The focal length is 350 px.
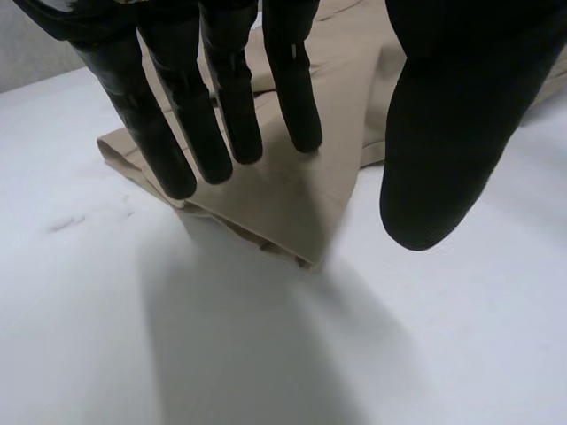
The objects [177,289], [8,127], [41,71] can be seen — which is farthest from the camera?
[41,71]

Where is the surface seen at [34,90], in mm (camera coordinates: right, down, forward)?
(-442, -221, 611)

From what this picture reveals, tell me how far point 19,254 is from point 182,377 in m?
0.217

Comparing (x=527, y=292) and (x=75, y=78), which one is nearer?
(x=527, y=292)

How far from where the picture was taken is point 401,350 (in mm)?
257

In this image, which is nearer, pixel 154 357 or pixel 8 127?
pixel 154 357

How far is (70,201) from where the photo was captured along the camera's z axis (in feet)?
1.269

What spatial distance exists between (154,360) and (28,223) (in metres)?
0.227

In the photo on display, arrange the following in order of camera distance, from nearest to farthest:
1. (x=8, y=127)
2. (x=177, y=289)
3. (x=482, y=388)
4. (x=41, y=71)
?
(x=482, y=388), (x=177, y=289), (x=8, y=127), (x=41, y=71)

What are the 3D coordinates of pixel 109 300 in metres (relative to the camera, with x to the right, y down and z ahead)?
(-0.154, 0.075, 0.304)

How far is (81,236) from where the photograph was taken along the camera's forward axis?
354 millimetres

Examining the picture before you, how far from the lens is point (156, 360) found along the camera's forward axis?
0.265 meters

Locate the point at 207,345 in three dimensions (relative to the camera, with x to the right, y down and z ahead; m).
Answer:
(-0.060, 0.102, 0.270)

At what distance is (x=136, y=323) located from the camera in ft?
0.942

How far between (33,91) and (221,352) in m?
0.616

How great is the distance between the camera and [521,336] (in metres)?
0.258

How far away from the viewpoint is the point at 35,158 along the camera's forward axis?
442 mm

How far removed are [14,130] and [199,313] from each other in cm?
43.5

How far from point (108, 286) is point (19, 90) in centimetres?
54.3

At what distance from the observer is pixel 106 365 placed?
26.6cm

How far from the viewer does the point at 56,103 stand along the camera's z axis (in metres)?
0.549

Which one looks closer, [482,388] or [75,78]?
[482,388]

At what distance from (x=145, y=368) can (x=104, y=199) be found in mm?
207
